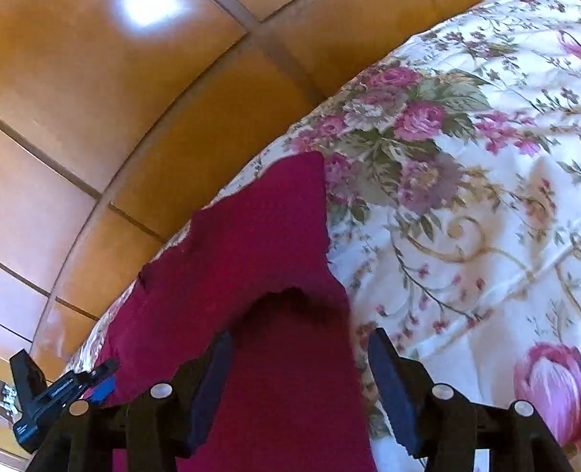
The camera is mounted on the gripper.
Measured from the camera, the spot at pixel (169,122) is 0.408 m away.
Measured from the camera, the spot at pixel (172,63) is 0.349 m away.
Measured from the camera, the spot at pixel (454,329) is 0.137 m away.
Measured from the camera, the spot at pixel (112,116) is 0.376 m away.
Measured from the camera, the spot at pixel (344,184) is 0.263 m away.
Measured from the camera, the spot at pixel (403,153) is 0.237 m away.
